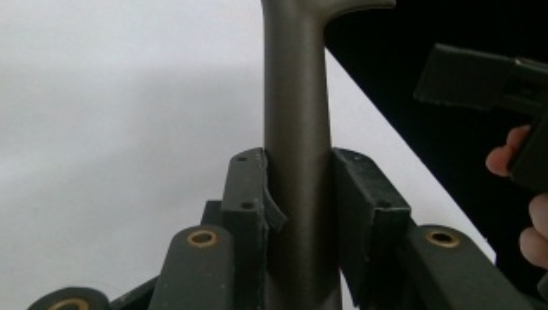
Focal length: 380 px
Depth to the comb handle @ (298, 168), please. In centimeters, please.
8.9 centimeters
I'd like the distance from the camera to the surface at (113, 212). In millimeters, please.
150 millimeters
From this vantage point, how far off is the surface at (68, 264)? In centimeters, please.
12.7 centimeters
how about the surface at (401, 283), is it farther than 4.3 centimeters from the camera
yes
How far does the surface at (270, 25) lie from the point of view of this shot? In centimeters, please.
10.8 centimeters
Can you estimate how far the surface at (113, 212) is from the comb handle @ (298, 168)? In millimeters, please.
96 millimeters
